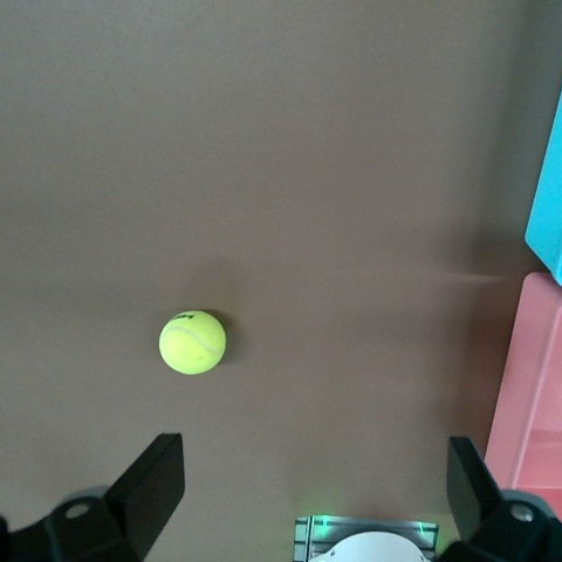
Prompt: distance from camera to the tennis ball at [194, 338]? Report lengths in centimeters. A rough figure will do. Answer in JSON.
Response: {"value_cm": 46}

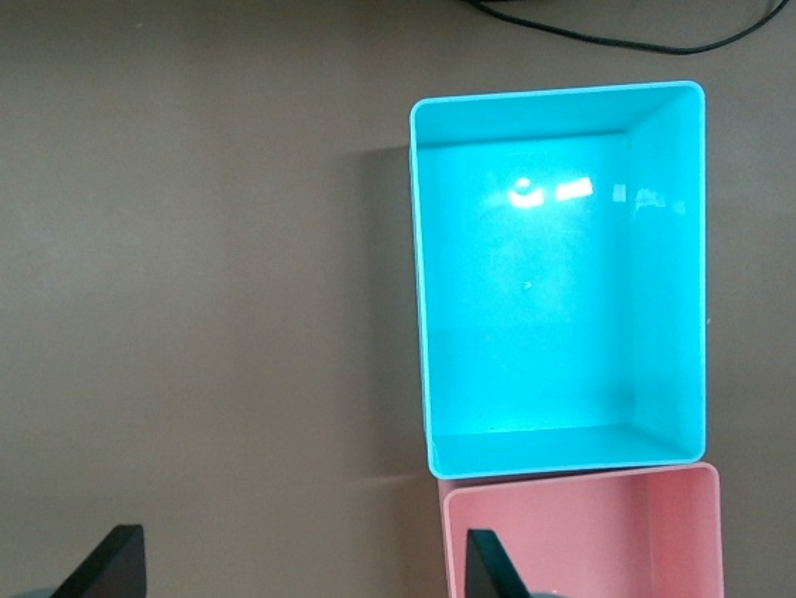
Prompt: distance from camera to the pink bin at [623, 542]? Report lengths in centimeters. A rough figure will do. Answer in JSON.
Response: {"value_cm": 57}

